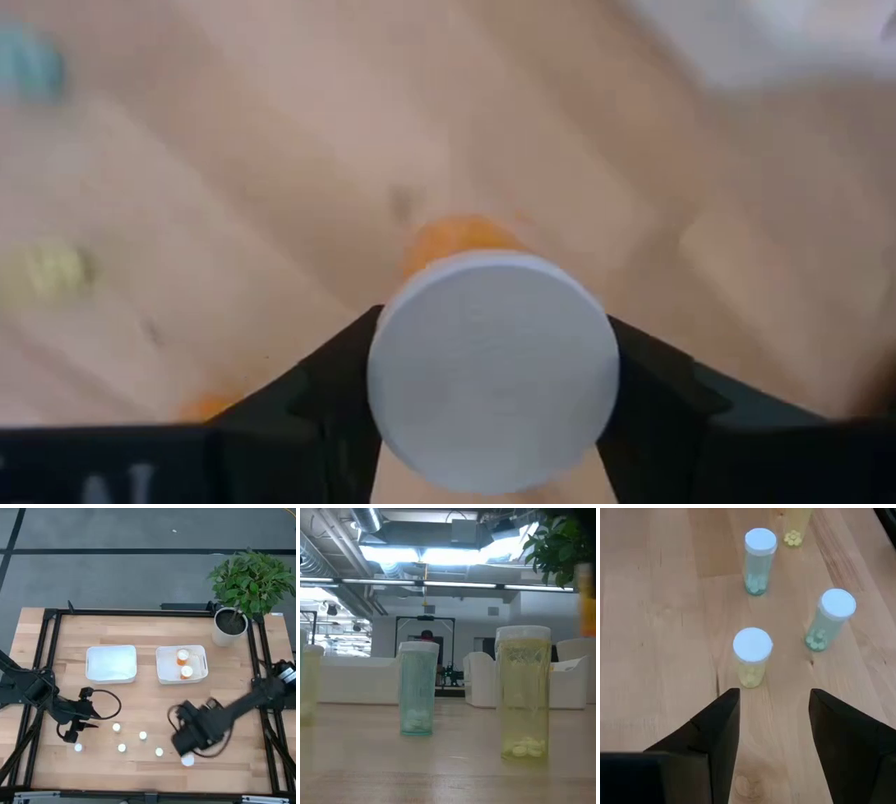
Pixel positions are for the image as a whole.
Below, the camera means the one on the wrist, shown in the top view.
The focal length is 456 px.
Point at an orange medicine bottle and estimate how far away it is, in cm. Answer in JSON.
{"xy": [493, 367], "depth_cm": 7.8}
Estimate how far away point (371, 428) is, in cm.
8.4
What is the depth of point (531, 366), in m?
0.078
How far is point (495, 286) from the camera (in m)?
0.076
